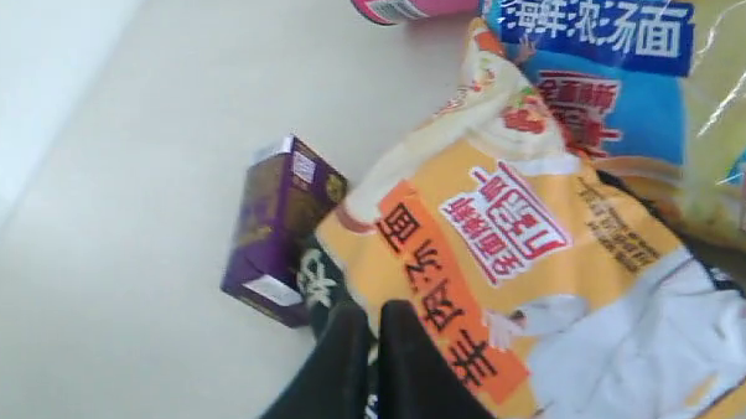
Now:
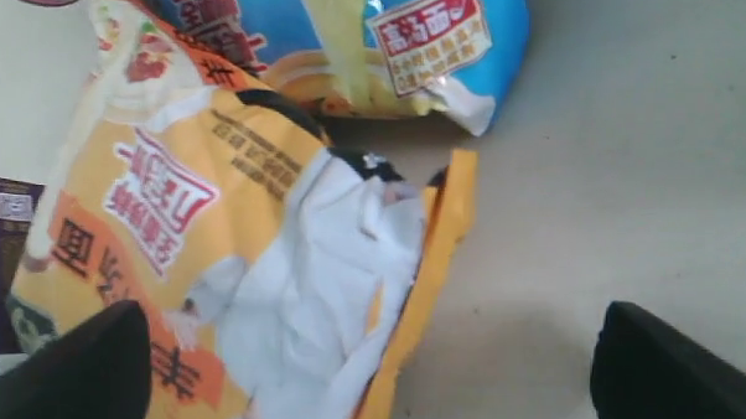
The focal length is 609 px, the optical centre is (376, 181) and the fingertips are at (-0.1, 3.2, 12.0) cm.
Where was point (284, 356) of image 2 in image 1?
[597, 391]
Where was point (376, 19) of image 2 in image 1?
out of view
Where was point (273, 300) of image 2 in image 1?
[607, 344]
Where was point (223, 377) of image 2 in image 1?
[521, 382]
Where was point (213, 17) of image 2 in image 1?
[571, 100]
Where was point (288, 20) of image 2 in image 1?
[656, 132]
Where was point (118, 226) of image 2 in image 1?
[449, 228]
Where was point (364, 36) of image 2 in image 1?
[731, 173]
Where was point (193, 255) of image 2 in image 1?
[538, 281]
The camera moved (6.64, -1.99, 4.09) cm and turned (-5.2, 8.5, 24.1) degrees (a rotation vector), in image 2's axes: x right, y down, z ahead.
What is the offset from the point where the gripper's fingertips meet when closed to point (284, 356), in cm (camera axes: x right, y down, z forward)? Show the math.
Same point in image 1: (597, 391)
Lens distortion: small
Corrected for the turn = (597, 391) rotated by (5.2, -8.5, -24.1) degrees = (548, 242)
Shift in x = 548 − 284 = 264 px
Pixels from centre = 548 − 376 = 172 px
Depth = (focal length × move right − pixels from centre × move ahead) ÷ shift = (609 × 6.64 − 172 × 4.09) ÷ 264 = (4043.76 − 703.48) ÷ 264 = 3340.28 ÷ 264 = 12.7 cm
Right of the camera = (x − centre x) × depth ÷ focal length = (284 − 376) × 12.7 ÷ 609 = -1.9 cm
Down from the camera = (y − centre y) × depth ÷ focal length = (356 − 181) × 12.7 ÷ 609 = 3.6 cm
Offset = (right, down, depth) − fingertips = (-1.9, 3.6, 12.7) − (-0.1, 3.2, 12.0) = (-1.8, 0.4, 0.7) cm
Is that point where the fingertips would close? maybe
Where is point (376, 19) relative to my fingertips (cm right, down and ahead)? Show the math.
Same point in image 1: out of view, so can't triangulate
Estimated depth ≈ 14.4 cm
Right of the camera = (x − centre x) × depth ÷ focal length = (376 − 376) × 14.4 ÷ 609 = 0.0 cm
Down from the camera = (y − centre y) × depth ÷ focal length = (19 − 181) × 14.4 ÷ 609 = -3.8 cm
Offset = (right, down, depth) − fingertips = (0.0, -3.8, 14.4) − (-0.1, 3.2, 12.0) = (0.1, -7.0, 2.4) cm
Is that point where the fingertips would close? no
